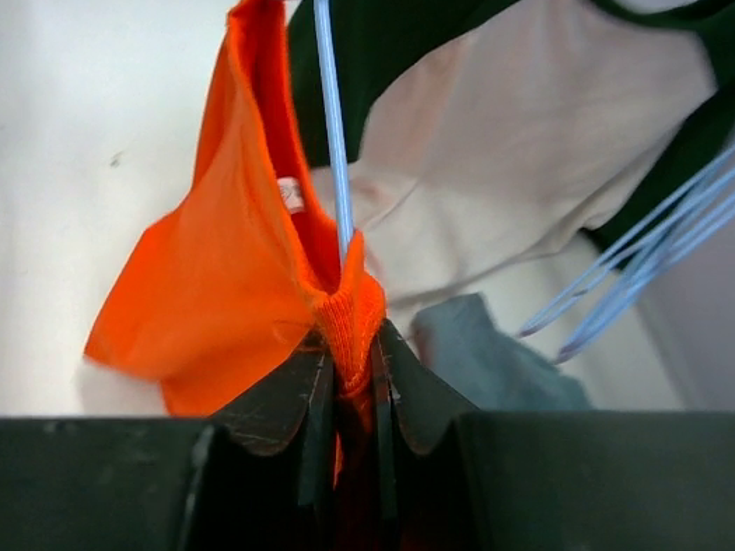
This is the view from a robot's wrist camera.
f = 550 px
Q1. the surface at x=623, y=228 or the surface at x=77, y=344 nearer to camera
A1. the surface at x=77, y=344

Q2. is the camera less than 90cm away from the surface at x=688, y=312
Yes or no?
A2. yes

Q3. Find the distance between the surface at x=574, y=146 and the camera.
A3. 59.5cm

Q4. Quick one: the surface at x=406, y=66 or the surface at x=97, y=74, which is farther out from the camera?
A4. the surface at x=97, y=74

Q5. Is the surface at x=459, y=123 more than 100cm from where the picture was taken? Yes or no?
A5. no

